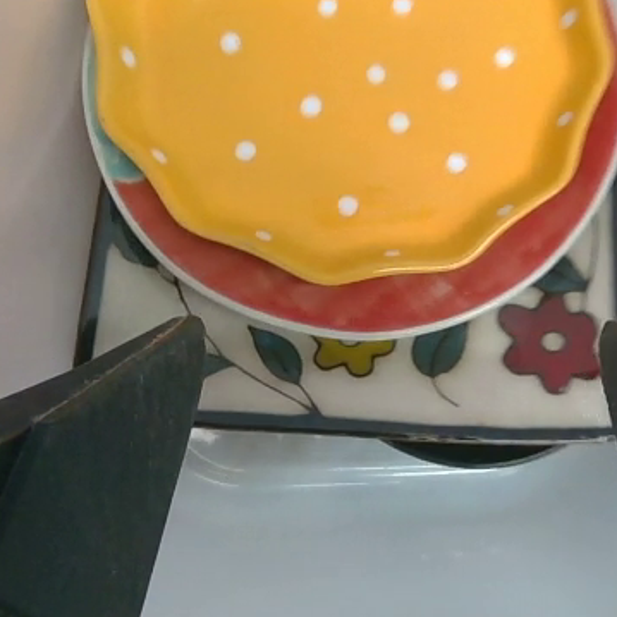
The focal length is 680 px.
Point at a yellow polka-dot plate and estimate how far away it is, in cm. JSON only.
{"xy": [354, 47], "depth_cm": 26.3}
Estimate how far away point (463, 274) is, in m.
0.256
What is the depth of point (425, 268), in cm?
24.0
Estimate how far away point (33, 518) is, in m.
0.083
